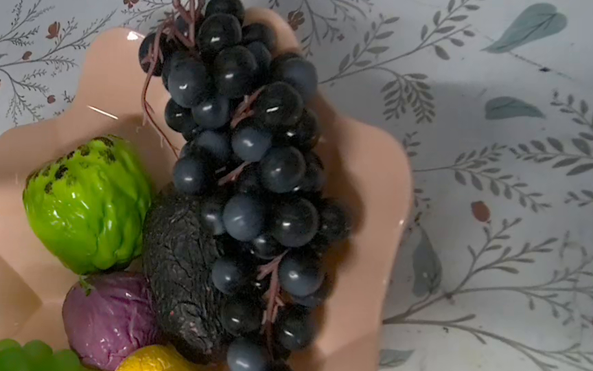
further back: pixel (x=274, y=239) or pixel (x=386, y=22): pixel (x=386, y=22)
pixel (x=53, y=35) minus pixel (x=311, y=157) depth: 167 mm
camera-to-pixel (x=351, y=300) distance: 203 mm
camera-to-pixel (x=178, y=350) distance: 213 mm
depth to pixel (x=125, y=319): 213 mm
